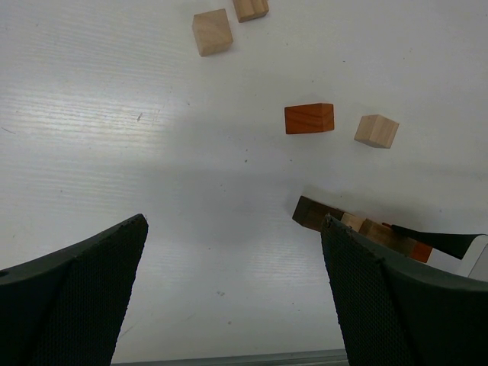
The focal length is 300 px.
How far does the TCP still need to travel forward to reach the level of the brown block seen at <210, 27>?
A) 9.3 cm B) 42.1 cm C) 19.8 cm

C) 19.8 cm

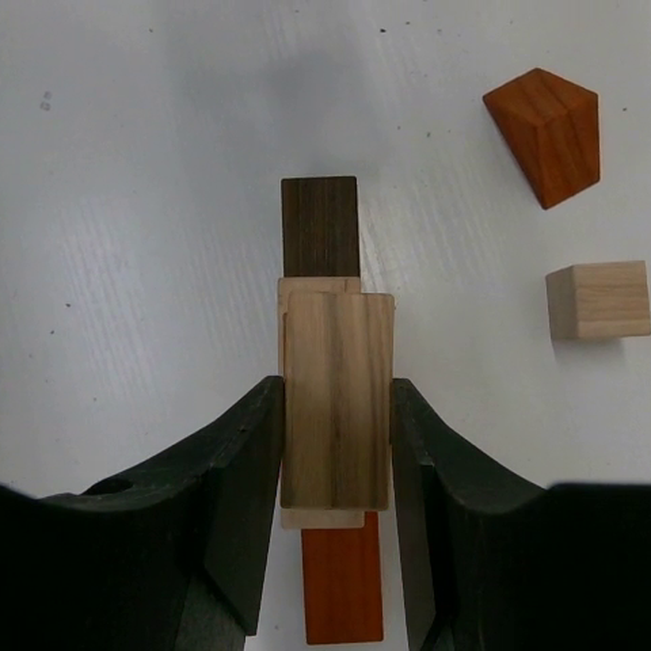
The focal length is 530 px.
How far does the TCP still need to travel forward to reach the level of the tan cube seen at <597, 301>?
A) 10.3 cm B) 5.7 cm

B) 5.7 cm

